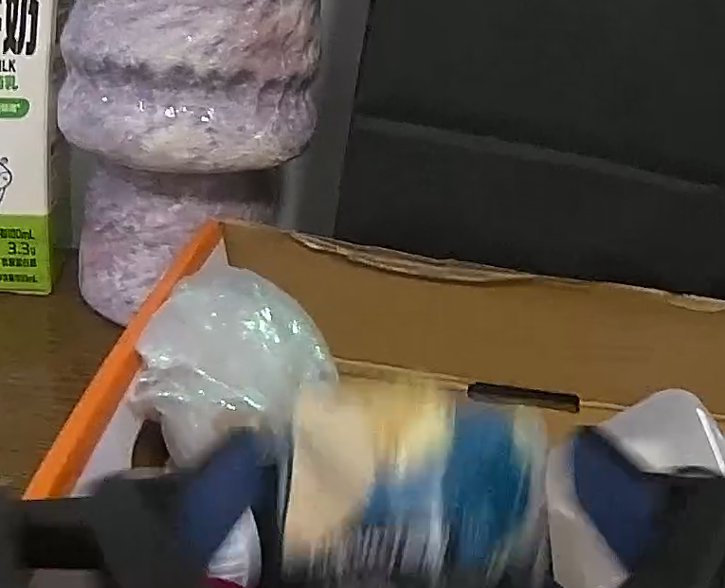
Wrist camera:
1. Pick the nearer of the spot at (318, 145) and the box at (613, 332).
box at (613, 332)
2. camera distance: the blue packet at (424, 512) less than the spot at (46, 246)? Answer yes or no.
yes
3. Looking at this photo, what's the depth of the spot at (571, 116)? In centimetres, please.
31.1
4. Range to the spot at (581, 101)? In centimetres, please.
30.8
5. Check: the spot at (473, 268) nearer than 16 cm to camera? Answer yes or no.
no
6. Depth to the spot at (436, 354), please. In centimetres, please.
34.9
